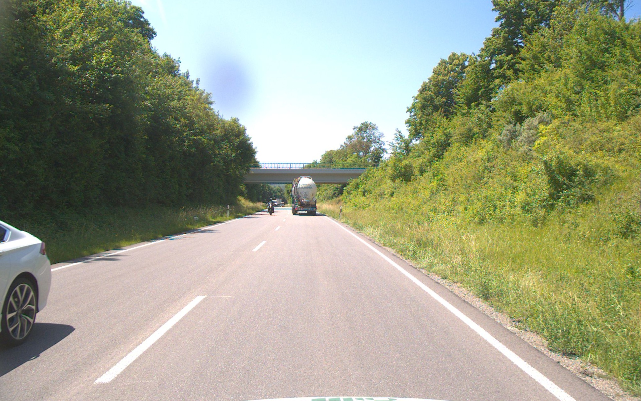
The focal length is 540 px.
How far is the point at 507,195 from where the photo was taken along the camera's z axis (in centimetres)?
2231

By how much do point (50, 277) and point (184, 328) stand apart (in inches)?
63.4

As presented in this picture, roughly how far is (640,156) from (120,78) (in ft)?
67.4

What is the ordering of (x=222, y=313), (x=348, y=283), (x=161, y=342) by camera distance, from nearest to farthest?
(x=161, y=342) → (x=222, y=313) → (x=348, y=283)

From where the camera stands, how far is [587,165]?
59.0 ft

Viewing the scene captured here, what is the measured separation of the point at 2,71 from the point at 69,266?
14497 millimetres

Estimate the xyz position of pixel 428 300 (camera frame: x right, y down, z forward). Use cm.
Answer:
(159, 153, 836)

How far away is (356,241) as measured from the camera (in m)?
20.5

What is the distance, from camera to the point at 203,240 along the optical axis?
66.7 ft

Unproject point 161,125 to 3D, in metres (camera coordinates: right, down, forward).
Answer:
(-10.85, -4.53, 35.67)

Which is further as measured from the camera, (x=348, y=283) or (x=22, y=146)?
(x=22, y=146)

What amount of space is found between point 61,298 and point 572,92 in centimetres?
2721

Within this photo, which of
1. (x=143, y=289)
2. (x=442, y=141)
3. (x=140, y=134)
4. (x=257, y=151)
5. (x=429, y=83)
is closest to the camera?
(x=143, y=289)

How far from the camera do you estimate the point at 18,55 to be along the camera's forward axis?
19.5m

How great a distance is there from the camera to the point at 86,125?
24.6 metres

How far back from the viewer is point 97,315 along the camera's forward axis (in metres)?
7.16

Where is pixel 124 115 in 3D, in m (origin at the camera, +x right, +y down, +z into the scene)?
(-10.72, -4.12, 28.66)

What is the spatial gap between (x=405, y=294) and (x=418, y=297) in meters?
0.36

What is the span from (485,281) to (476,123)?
38809 millimetres

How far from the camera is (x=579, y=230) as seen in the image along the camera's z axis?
48.7ft

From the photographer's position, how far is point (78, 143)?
2379 centimetres

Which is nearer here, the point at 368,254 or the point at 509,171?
the point at 368,254
